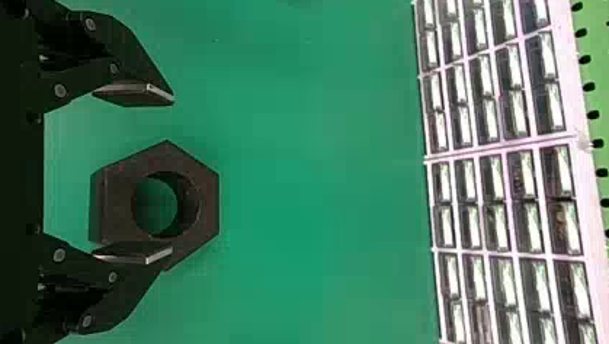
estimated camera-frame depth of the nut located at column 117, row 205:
21.0 cm
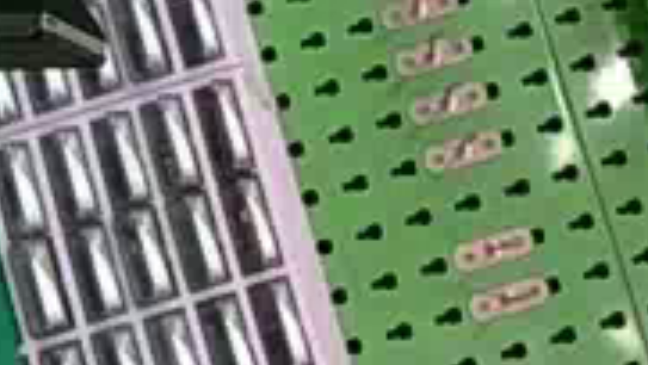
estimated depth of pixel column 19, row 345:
62.4 cm
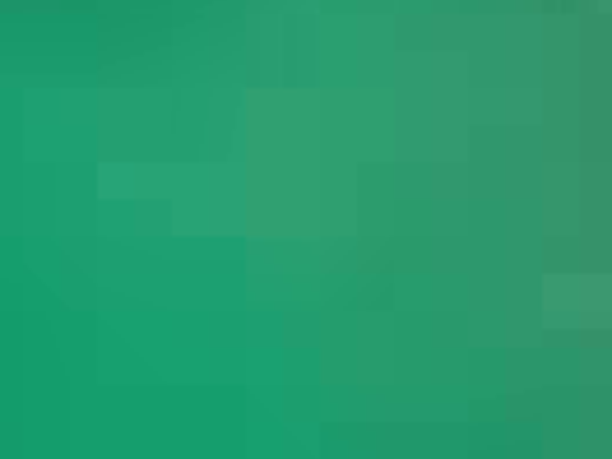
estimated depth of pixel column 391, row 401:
35.1 cm
